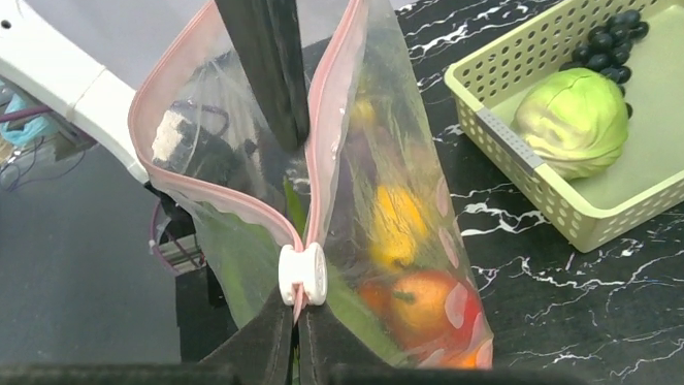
Question: I want to know how far the basket is from the camera. A rough figure will do. Tell me briefly.
Answer: From the viewpoint of this photo, the basket is 40cm away.

Question: Would the cabbage make it through a 20cm-wide passage? Yes or no?
Answer: Yes

